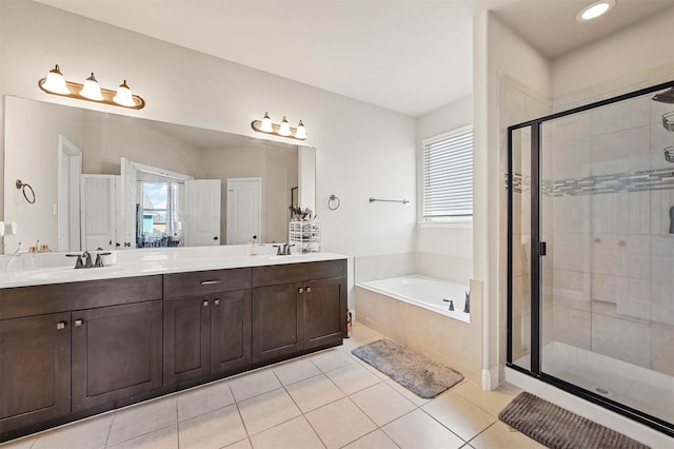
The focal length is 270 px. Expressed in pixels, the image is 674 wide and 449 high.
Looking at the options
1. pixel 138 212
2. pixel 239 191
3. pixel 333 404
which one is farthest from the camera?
pixel 239 191

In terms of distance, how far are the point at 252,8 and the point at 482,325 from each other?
9.03 feet

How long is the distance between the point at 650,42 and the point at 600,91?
0.35 m

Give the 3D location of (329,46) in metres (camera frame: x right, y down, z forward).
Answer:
(-0.07, -1.48, 2.27)

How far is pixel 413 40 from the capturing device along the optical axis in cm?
220

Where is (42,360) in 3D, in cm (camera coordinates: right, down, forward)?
(-158, 73, 146)

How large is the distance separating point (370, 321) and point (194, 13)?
312 centimetres

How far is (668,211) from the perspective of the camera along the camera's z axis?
183 cm

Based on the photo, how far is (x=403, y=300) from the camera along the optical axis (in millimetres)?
2609

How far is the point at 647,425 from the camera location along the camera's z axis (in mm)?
1429

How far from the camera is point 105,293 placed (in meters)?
1.61

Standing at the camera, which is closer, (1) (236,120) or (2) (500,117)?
(2) (500,117)

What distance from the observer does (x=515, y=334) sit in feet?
6.84

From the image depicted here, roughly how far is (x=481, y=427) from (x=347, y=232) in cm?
207

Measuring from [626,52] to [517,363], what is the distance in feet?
8.16

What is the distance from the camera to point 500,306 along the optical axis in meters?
2.02

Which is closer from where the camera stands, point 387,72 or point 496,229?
point 496,229

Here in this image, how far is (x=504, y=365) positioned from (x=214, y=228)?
102 inches

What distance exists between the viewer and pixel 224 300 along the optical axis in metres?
1.99

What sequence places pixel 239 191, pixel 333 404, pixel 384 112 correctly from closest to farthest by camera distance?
pixel 333 404 < pixel 239 191 < pixel 384 112

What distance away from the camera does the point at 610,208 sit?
6.76 feet

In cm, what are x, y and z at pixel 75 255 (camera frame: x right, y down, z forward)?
(-182, 22, 189)

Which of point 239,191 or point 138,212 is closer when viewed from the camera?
point 138,212
